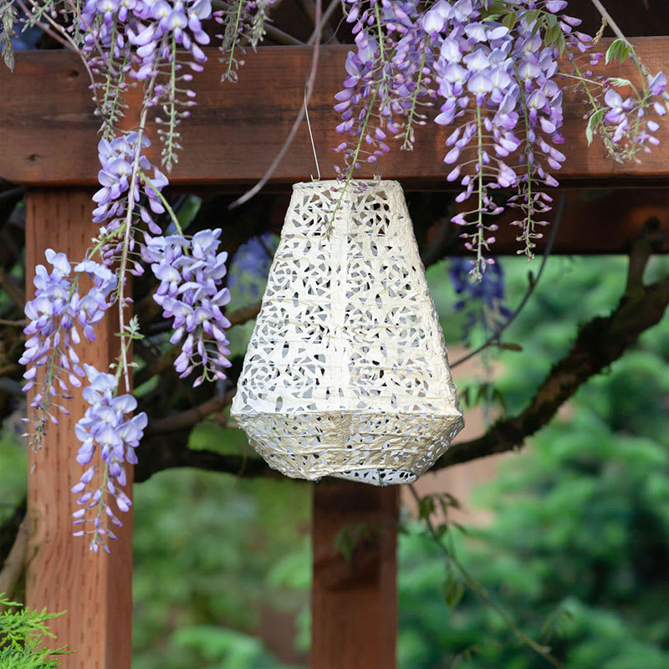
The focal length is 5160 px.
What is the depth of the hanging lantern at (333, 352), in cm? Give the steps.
Endpoints: (350, 180), (350, 480)
Actual size ≈ 31.8 cm
Apparent size = 480 − 180 = 300 px
Distance = focal length × actual size ÷ apparent size = 5160 × 31.8 ÷ 300 = 547.0 cm
